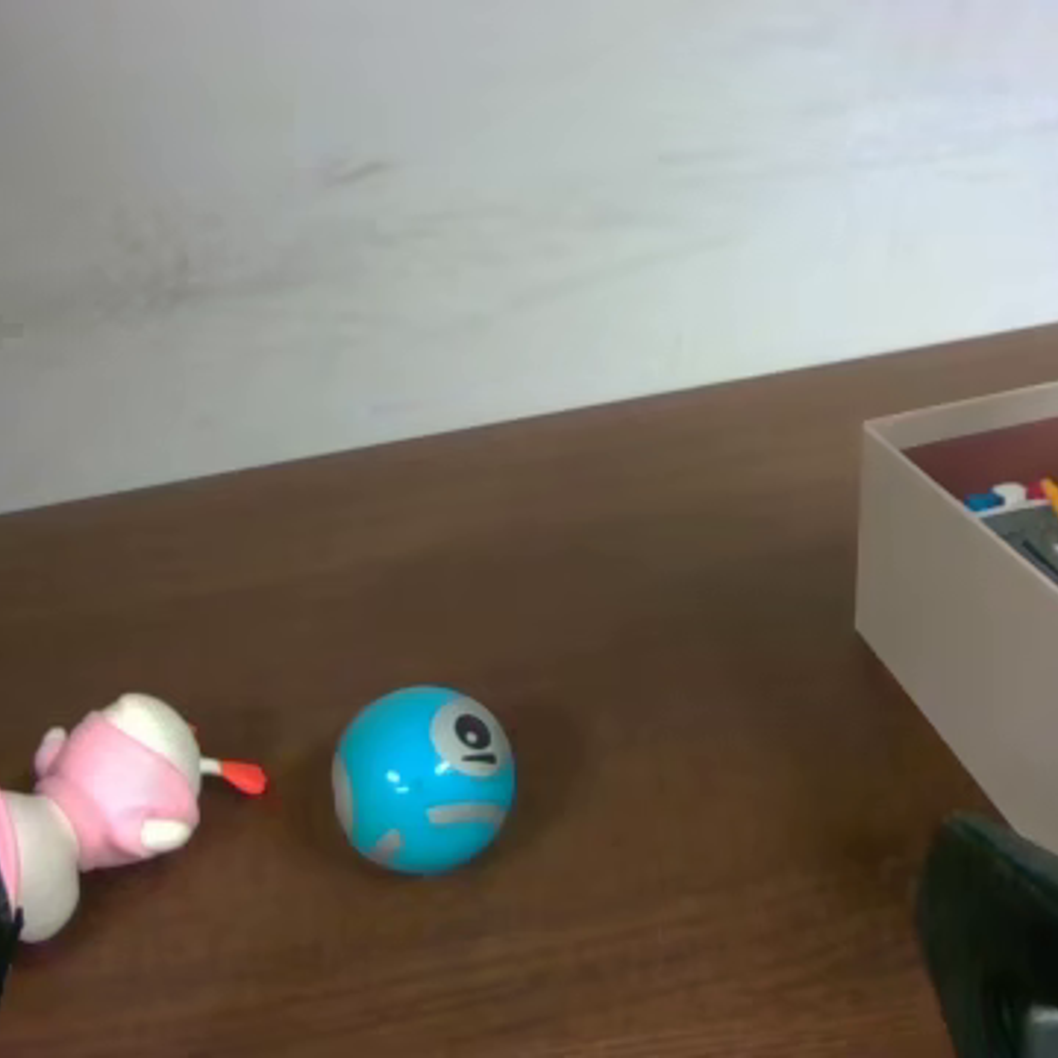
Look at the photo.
How broad is the blue ball at pixel (421, 762) (inches)? Just the number.
Answer:
2.2
What distance is there between the pink toy at pixel (107, 818) and the blue ball at pixel (421, 762) (inches)? Just the number.
Answer:
4.5
How far off is the blue ball at pixel (421, 762) from whoever took this picture (inches)? Just the number.
Answer:
11.3
